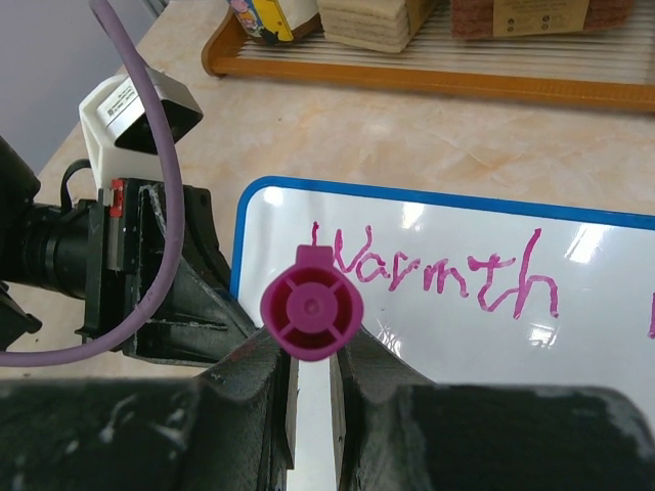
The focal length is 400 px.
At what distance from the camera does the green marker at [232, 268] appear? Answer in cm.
green marker not visible

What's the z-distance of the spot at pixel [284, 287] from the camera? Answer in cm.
around 7.6 cm

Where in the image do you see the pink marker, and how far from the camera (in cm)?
[312, 304], 7.4 cm

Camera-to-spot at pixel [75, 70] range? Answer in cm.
around 60.8 cm

